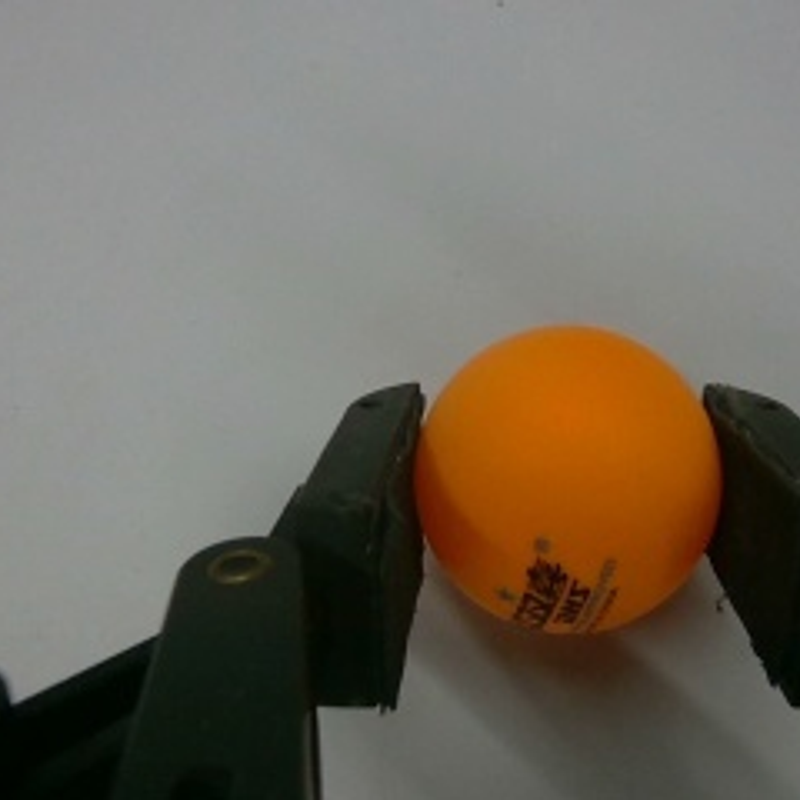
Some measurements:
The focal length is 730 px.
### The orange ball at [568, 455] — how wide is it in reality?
Approx. 1.3 in

